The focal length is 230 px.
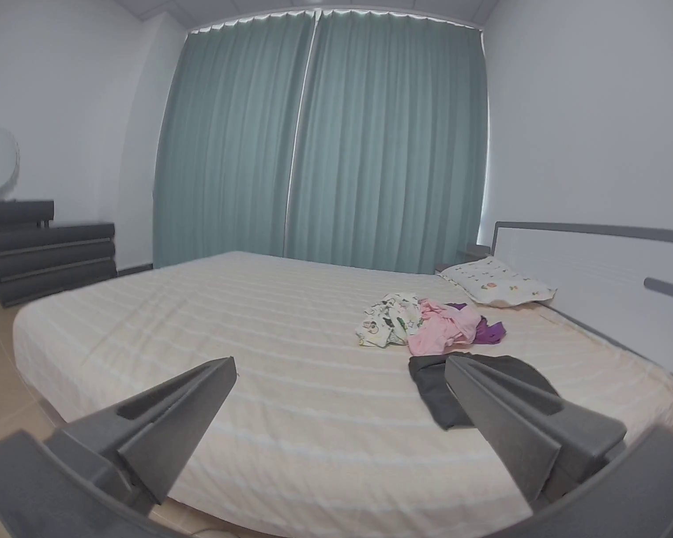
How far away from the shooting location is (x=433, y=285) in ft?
4.32

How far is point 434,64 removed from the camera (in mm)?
1525

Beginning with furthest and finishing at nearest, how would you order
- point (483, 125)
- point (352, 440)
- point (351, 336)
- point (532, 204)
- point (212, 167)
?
point (212, 167) → point (483, 125) → point (532, 204) → point (351, 336) → point (352, 440)

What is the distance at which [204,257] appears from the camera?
212.4 cm

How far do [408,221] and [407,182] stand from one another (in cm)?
33.2

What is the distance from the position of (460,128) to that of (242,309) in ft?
7.12

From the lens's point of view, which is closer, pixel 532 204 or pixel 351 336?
pixel 351 336

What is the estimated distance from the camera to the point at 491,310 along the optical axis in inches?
36.17

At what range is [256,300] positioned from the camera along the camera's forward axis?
0.81 meters

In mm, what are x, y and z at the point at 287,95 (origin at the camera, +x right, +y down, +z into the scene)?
(-457, -1567, 1722)

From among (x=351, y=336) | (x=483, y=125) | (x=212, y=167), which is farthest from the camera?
(x=212, y=167)

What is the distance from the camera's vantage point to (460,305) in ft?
2.88

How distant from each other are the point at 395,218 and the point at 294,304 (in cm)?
136.2

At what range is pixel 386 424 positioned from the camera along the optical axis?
0.34 m

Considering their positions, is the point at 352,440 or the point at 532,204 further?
the point at 532,204

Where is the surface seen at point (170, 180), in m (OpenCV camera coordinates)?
(-1.764, -0.906, 1.991)

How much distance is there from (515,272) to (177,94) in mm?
3483

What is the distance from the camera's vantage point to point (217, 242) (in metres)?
2.08

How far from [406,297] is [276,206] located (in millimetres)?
1543

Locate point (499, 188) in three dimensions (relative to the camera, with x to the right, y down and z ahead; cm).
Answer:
(126.8, -60.1, 147.2)

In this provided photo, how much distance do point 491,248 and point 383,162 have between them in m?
1.11

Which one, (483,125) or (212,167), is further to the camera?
(212,167)

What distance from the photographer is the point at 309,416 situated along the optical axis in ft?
1.15
